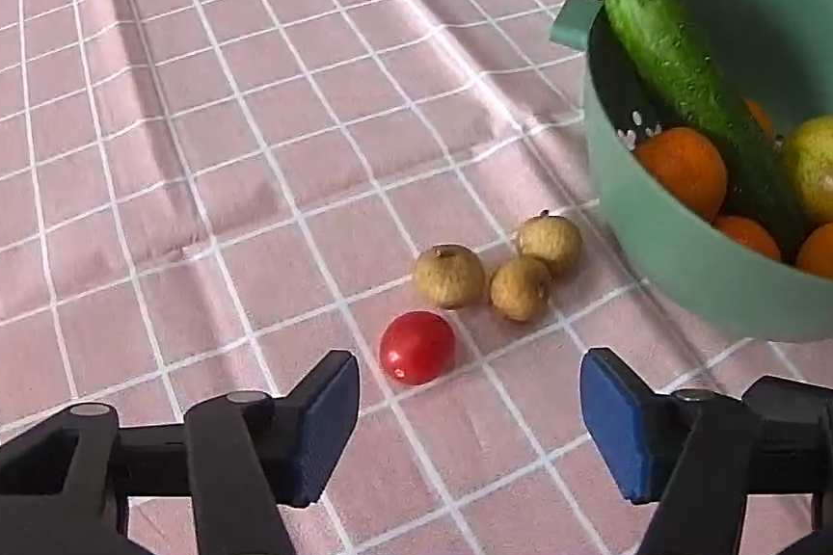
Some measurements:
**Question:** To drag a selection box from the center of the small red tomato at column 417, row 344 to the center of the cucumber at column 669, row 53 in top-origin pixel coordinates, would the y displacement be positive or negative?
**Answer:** negative

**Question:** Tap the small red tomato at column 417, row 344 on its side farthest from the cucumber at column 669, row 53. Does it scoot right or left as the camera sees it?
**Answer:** right

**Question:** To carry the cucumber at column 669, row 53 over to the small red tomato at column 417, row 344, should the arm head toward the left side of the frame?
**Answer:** yes

